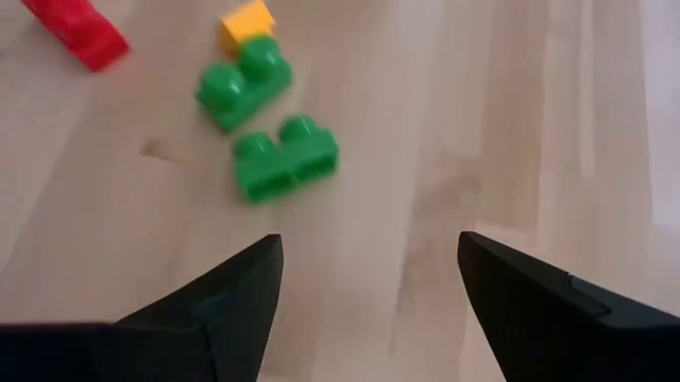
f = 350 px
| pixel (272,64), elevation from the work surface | 3.4 centimetres |
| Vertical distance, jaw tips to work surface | 11.8 centimetres |
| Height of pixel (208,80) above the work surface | 4.0 centimetres |
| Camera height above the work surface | 22.6 centimetres |
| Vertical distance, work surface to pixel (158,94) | 0.0 centimetres |
